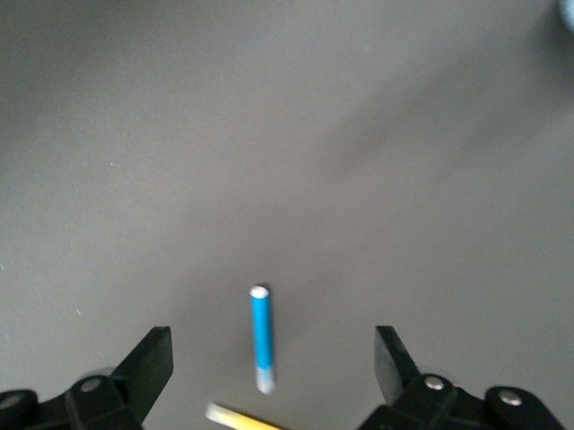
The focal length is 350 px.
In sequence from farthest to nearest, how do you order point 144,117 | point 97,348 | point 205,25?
point 97,348 → point 144,117 → point 205,25

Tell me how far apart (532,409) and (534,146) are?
0.30 meters

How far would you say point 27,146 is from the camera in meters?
0.30

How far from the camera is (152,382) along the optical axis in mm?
130

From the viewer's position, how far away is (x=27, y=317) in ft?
1.15

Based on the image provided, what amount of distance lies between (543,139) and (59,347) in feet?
1.72

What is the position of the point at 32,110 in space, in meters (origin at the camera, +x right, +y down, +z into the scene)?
(-0.214, -0.088, 0.287)

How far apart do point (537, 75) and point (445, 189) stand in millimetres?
121

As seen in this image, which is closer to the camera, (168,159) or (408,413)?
(408,413)

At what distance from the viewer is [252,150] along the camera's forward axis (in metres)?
0.31

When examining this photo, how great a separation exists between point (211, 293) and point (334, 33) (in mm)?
264

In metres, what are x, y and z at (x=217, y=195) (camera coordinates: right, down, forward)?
(-0.066, -0.019, 0.319)

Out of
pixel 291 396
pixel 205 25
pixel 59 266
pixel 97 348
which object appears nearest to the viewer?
pixel 205 25

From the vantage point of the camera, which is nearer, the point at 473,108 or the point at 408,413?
the point at 408,413

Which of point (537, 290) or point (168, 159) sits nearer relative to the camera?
point (168, 159)

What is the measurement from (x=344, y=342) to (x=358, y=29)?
30.8 centimetres

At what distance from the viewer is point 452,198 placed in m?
0.33

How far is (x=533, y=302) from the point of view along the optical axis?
37.5 centimetres

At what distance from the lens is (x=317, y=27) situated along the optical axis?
0.905ft

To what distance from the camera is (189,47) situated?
10.89 inches

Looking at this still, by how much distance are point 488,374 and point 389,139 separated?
310 millimetres

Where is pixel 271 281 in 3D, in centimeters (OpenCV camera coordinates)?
(-1.8, 6.6, 35.1)

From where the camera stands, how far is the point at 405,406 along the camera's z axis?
0.09 metres
